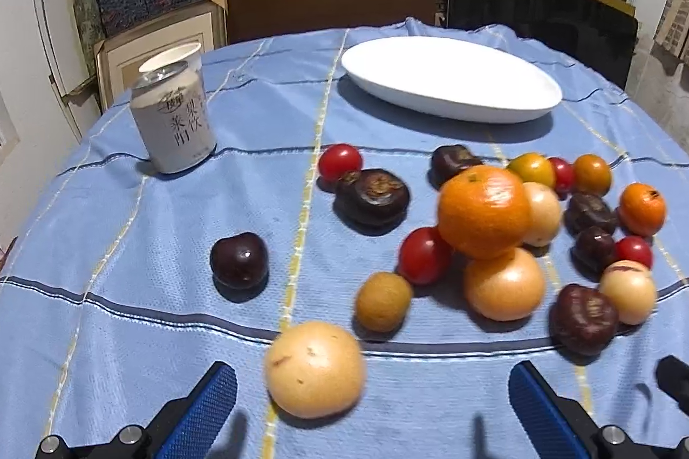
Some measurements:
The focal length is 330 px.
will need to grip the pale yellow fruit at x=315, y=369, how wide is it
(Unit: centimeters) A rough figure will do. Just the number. 4
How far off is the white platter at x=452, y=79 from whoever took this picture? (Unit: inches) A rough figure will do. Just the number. 14
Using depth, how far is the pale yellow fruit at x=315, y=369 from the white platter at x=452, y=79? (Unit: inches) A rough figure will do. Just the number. 15
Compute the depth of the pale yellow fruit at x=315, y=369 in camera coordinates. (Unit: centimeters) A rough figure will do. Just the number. 12
